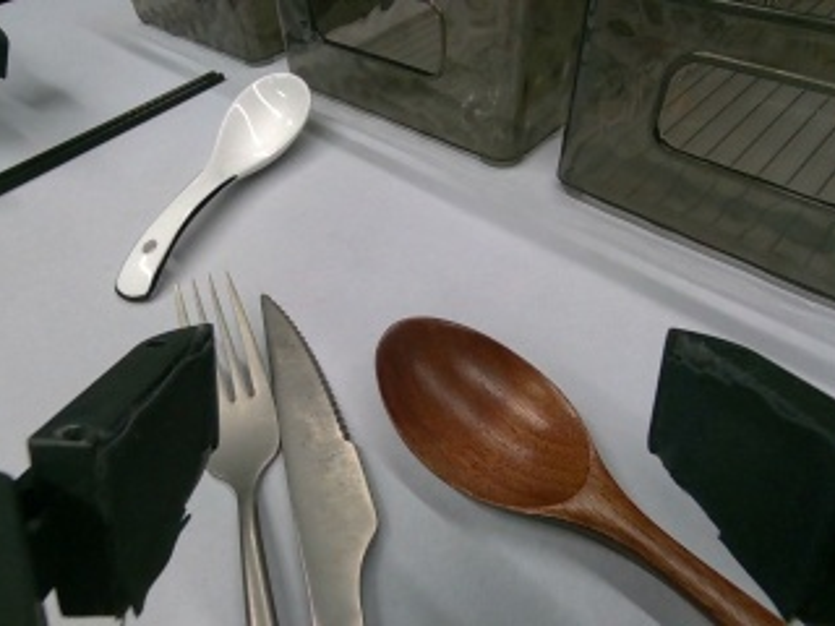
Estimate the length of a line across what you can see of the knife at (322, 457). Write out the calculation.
Real size: about 2.0 cm
Opposite edges: (284, 465), (356, 452)
Apparent size = sqrt((356 - 284)^2 + (465 - 452)^2) = 73 px
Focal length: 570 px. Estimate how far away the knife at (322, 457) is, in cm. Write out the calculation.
Depth = focal length * real size / apparent size = 570 * 2.0 / 73 = 15.6 cm
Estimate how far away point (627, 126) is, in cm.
18.8
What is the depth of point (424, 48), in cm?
23.2
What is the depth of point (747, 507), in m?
0.08
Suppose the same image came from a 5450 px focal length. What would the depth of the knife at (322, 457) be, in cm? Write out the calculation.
Depth = focal length * real size / apparent size = 5450 * 2.0 / 73 = 149.3 cm
